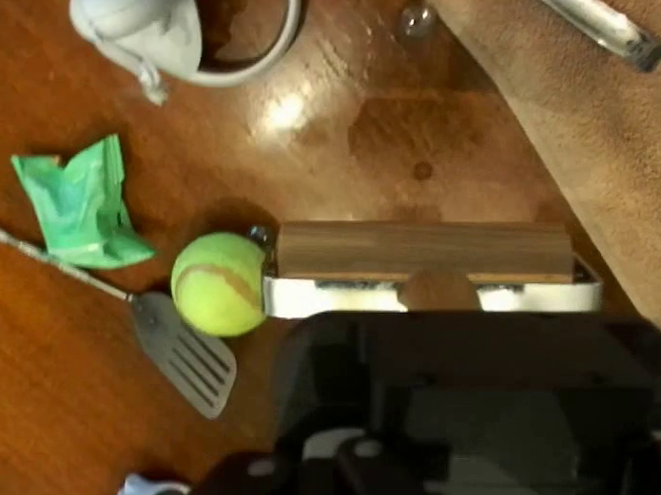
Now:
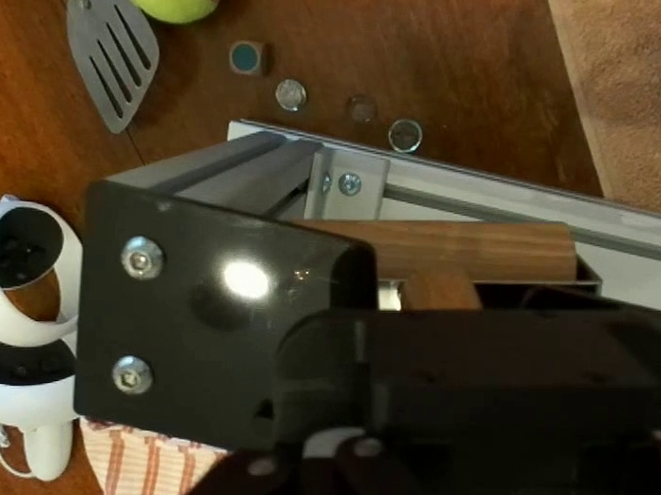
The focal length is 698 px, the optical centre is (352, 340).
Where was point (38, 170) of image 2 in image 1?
[146, 448]
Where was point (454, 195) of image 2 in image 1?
hidden
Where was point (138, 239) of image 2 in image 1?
out of view
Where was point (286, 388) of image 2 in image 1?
moved
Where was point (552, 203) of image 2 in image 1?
hidden
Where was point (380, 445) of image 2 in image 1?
on the gripper
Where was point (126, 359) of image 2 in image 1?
out of view
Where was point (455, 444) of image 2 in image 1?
moved
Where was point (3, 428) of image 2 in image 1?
out of view
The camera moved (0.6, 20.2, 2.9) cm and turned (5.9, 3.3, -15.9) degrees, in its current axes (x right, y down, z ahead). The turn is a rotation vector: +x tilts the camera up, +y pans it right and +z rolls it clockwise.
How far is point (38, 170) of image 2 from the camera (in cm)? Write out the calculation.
Match in image 1: (146, 448)
Lens distortion: small
Without the rotation = (146, 448) rotated by (-5.9, -3.3, 15.9) degrees = (65, 456)
Disparity in y = 456 − 170 = 286 px
Pixels from centre = 456 − 340 = 116 px
Depth = (focal length × move down − pixels from centre × move ahead) ÷ disparity = (698 × 20.2 − 116 × 2.9) ÷ 286 = (14099.6 − 336.4) ÷ 286 = 13763.2 ÷ 286 = 48.1 cm
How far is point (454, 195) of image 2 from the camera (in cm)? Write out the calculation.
Match in image 1: hidden, so can't triangulate
Depth by eye ≈ 42.0 cm
